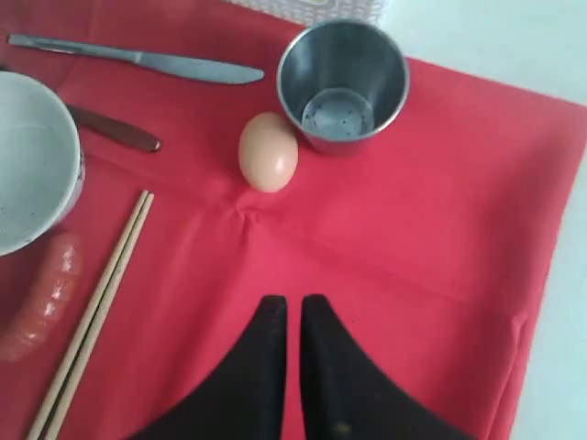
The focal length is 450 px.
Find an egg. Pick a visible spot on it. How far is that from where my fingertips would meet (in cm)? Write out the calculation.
Where the fingertips would meet: pixel (289, 322), depth ≈ 12.0 cm
Egg: pixel (268, 144), depth ≈ 30.7 cm
Ahead = object depth − fingertip depth = 30.7 − 12.0 = 18.7 cm
Right of the fingertips ≈ -1.5 cm
Down from the fingertips ≈ -7.1 cm
Total distance = √(ahead² + right² + down²) = √(18.7² + (-1.5)² + (-7.1)²) = 20.1 cm
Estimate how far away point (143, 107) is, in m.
0.357
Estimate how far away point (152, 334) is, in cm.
32.8
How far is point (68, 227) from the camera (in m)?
0.344
